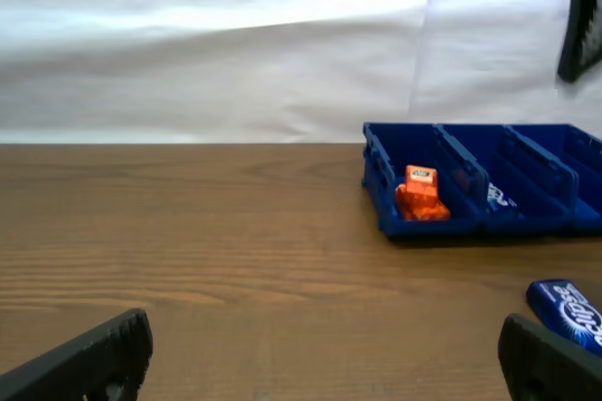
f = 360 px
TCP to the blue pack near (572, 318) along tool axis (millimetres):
154
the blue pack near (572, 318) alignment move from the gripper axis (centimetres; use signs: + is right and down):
(19.1, 13.4)
